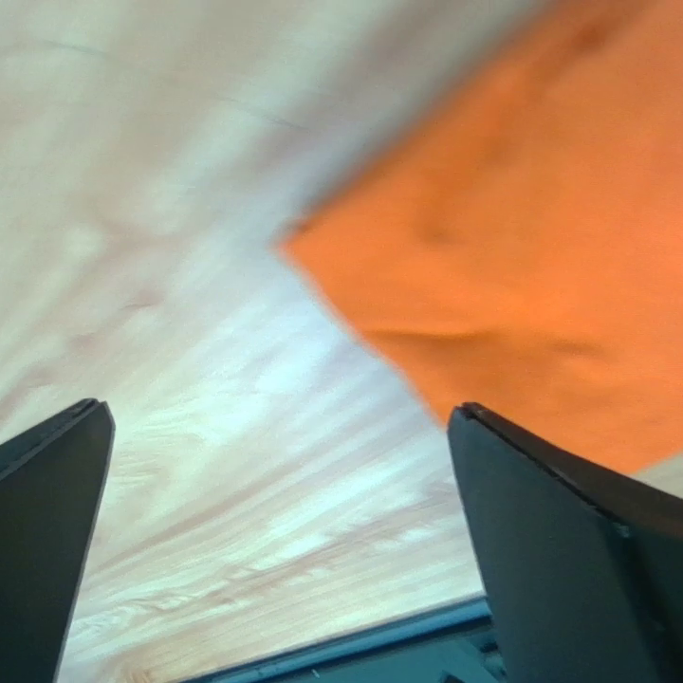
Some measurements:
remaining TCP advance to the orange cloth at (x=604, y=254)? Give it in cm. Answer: About 9.2 centimetres.
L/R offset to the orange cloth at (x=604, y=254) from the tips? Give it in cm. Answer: I'd say 12.6 centimetres to the right.
